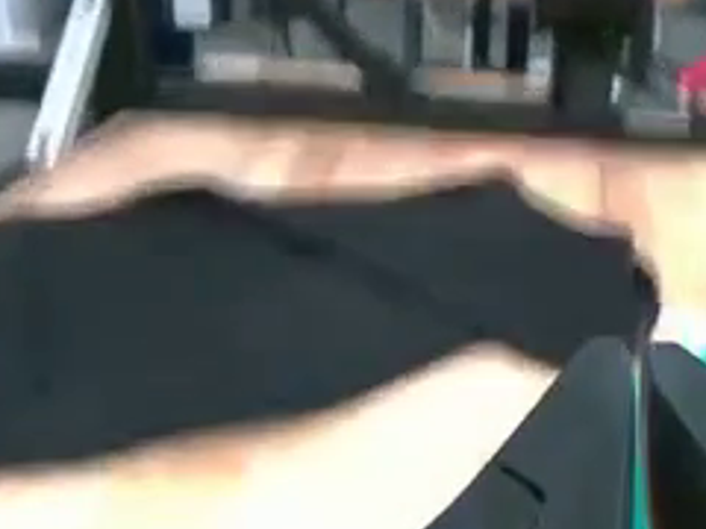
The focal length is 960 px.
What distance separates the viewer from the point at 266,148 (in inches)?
28.14

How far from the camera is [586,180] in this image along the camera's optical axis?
0.655 meters

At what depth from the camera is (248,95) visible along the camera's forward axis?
0.782m

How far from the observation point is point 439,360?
44.3 centimetres

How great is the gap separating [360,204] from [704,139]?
326 mm

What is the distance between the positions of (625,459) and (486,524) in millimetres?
14

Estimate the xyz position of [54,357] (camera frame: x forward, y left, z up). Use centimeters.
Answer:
(42.3, 11.7, -3.7)

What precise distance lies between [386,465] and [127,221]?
0.721 ft

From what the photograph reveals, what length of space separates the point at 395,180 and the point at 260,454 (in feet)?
1.001

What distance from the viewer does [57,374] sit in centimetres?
41.6

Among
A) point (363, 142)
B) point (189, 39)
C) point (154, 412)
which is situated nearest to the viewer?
point (154, 412)

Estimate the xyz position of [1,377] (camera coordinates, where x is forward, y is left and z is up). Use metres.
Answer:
(0.412, 0.133, -0.043)

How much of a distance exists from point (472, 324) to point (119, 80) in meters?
0.430

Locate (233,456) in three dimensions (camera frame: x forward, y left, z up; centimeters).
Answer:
(38.9, 4.3, -7.3)

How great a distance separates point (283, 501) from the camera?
1.191 feet

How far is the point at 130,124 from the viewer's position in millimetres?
762

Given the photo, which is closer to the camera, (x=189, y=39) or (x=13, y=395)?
(x=13, y=395)

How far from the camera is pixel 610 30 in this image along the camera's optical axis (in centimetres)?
68.9

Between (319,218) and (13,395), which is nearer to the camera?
(13,395)

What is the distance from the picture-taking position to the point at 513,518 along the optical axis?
66 millimetres

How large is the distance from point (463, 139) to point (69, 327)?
38.0cm

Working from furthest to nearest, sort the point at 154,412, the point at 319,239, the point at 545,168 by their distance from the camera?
the point at 545,168, the point at 319,239, the point at 154,412

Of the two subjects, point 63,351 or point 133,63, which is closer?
point 63,351
